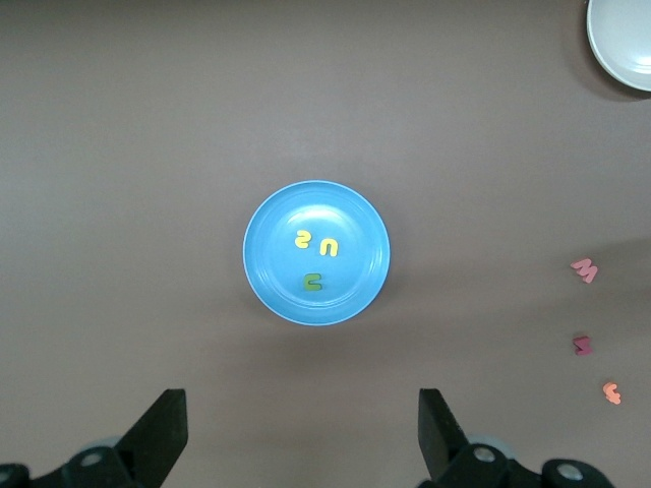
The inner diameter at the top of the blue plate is 18.4 centimetres.
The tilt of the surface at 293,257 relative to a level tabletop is 1 deg.
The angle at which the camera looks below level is 84 deg.
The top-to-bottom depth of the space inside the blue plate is 1.6 centimetres.
